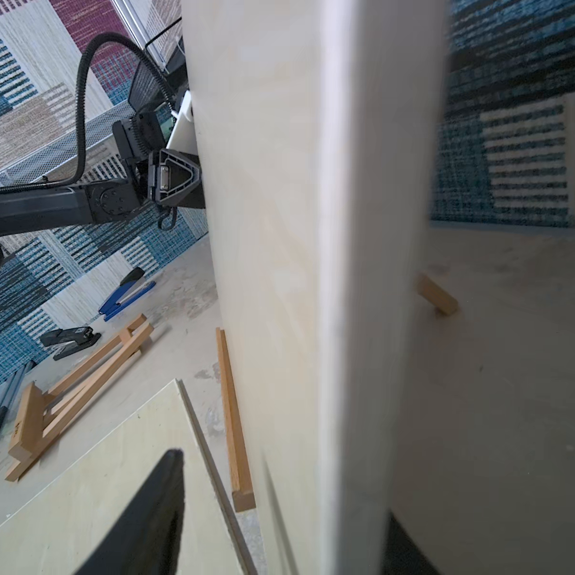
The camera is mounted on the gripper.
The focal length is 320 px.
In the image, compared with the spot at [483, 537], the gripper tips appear higher.
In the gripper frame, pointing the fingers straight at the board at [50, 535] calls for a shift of 22 centimetres left and 28 centimetres down.
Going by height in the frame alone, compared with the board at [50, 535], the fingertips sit higher.
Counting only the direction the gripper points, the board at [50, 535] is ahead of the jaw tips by 13 centimetres.
